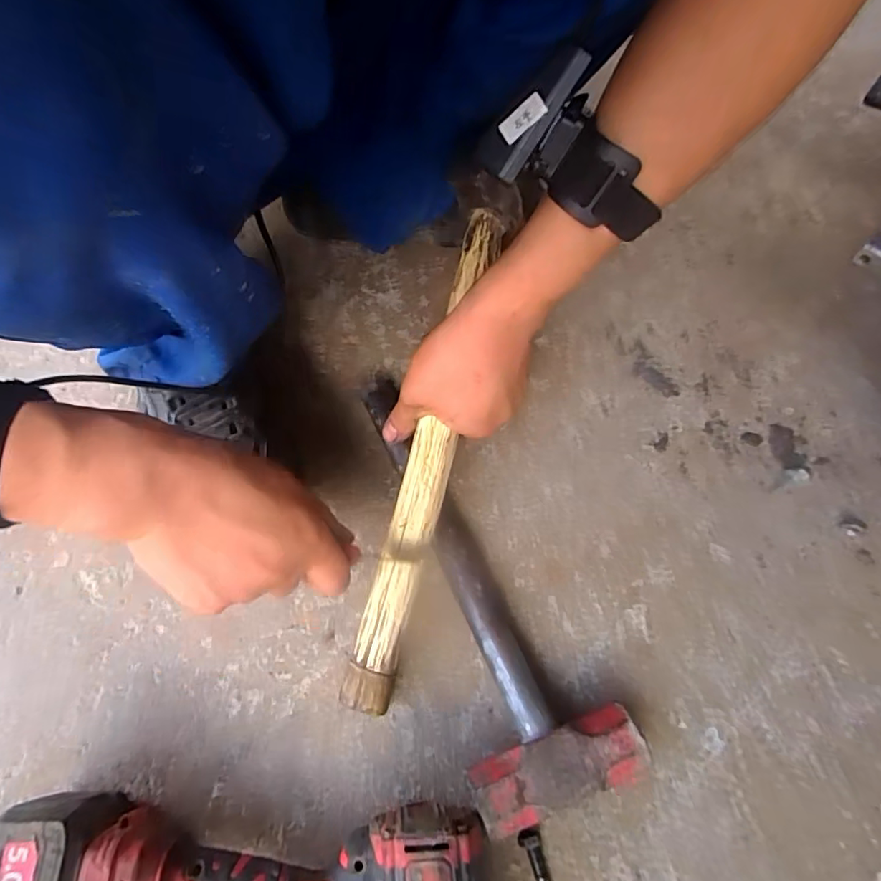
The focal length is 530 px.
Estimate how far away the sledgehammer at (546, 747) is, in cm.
39.3
